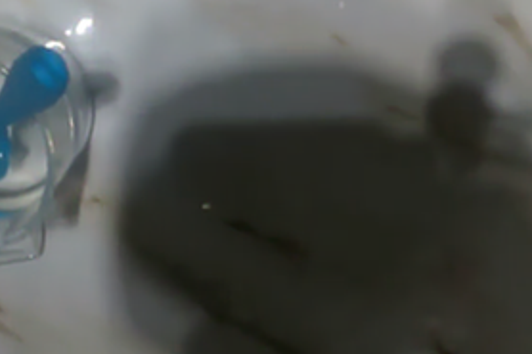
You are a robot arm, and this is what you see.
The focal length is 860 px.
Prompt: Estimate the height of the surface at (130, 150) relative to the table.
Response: It's 0mm up.

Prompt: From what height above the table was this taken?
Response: The camera is at 404mm.

